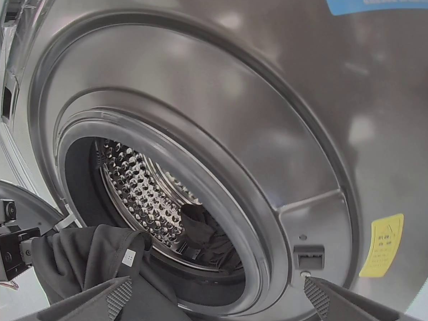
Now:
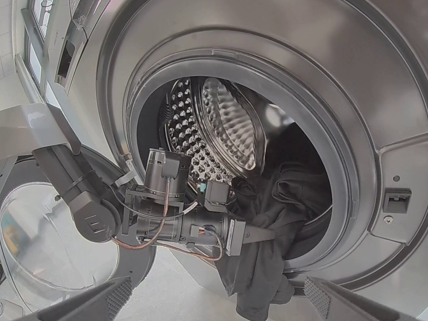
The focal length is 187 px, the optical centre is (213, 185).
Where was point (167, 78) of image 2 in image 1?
[75, 136]
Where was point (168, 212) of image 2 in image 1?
moved
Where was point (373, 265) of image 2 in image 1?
[304, 312]
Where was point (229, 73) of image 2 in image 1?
[118, 136]
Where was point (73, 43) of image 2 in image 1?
[10, 90]
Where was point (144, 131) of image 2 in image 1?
[75, 178]
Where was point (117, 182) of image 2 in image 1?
[56, 227]
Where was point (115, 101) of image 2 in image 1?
[46, 149]
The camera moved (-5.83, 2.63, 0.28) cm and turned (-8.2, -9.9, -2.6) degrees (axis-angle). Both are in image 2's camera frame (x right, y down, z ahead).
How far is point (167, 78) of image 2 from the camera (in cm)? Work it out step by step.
In image 1: (75, 136)
Lens distortion: too large to triangulate
Depth by eye ~ 16.2 cm
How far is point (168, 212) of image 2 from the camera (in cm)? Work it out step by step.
In image 1: it moved, so can't triangulate
Depth by eye ~ 22.0 cm
